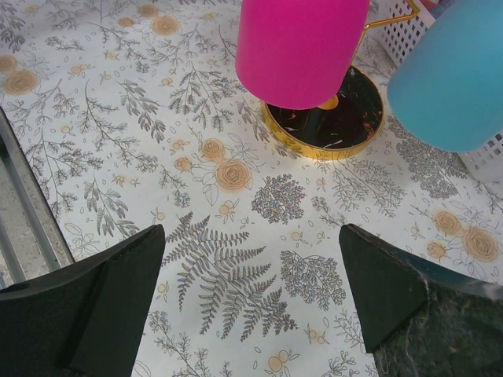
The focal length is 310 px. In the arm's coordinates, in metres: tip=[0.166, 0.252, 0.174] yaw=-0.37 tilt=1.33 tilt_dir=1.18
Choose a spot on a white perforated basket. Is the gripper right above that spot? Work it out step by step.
White perforated basket: pixel (398, 38)
Going straight down, the gripper lands at: (241, 286)
Offset right in the image ≈ 0.204 m
Offset up in the image ≈ 0.319 m
Image right, in the arm's axes = (cos(yaw), sin(yaw)) = (cos(-0.37), sin(-0.37)) = (0.932, -0.362)
Image up, in the arm's axes = (-sin(yaw), cos(yaw)) = (0.362, 0.932)
Move = offset right * image right + offset up * image up = 0.204 * (0.932, -0.362) + 0.319 * (0.362, 0.932) = (0.306, 0.223) m
Goal = tip + move = (0.166, 0.252) + (0.306, 0.223) = (0.472, 0.475) m
Length of the move = sqrt(0.306^2 + 0.223^2) = 0.379 m
Lined up (within 0.02 m)? 0.379 >= 0.02, so no
